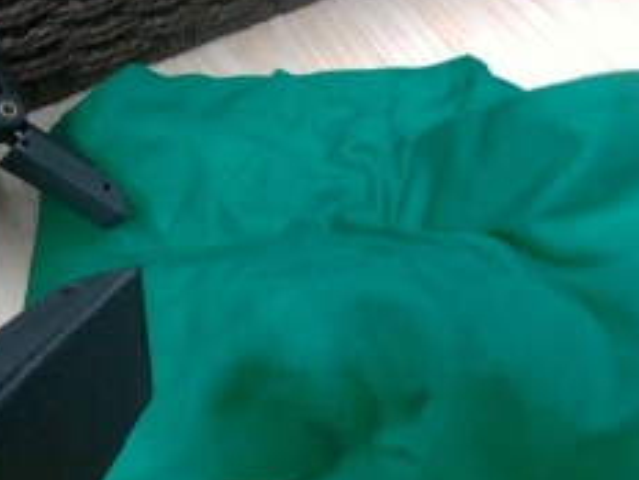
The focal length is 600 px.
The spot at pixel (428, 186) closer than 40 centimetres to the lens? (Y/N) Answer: Y.
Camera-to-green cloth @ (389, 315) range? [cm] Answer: 14.0 centimetres.
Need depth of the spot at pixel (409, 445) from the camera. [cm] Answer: 15.2 centimetres.
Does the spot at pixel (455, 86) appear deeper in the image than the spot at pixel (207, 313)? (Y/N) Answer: Y.
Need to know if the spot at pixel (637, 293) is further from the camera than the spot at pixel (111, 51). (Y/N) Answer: N.
